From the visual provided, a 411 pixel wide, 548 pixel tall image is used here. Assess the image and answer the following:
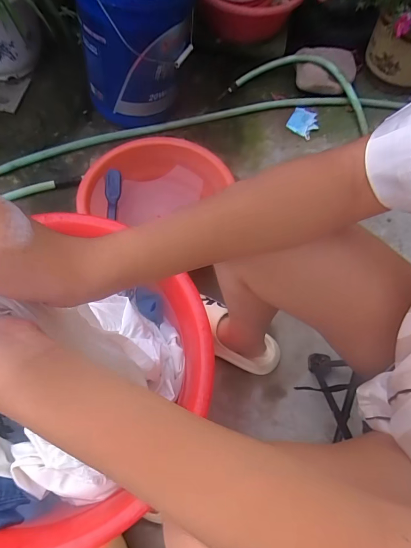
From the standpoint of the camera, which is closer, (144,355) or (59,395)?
(59,395)

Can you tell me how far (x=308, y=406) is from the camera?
2.277 feet

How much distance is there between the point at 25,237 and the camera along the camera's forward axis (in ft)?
0.54

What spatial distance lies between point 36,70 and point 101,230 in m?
0.62

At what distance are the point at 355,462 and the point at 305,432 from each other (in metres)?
0.40

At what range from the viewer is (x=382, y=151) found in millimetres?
252

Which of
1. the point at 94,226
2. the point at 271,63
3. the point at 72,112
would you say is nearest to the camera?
the point at 94,226

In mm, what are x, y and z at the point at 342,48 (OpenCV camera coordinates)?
(413, -696, 1151)

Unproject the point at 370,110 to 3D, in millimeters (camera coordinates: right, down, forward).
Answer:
(477, -476, 1090)

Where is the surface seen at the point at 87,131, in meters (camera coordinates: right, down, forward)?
(-0.369, -0.423, 1.006)

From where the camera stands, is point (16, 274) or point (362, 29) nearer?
point (16, 274)

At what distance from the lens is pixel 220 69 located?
108.4 centimetres

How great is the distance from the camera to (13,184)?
881 millimetres

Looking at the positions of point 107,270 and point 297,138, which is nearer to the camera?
point 107,270

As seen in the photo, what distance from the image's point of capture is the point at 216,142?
3.306 ft

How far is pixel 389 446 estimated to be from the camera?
372 mm

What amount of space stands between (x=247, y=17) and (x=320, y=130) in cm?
36.7

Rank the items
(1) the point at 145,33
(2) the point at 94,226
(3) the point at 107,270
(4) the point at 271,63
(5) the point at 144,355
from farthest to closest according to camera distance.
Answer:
1. (4) the point at 271,63
2. (1) the point at 145,33
3. (2) the point at 94,226
4. (5) the point at 144,355
5. (3) the point at 107,270

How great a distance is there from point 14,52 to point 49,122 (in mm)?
196

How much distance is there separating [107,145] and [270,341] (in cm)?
71.9

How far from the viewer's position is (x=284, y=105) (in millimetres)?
1090

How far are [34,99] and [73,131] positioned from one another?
0.410 feet

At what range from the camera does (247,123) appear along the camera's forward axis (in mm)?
1059
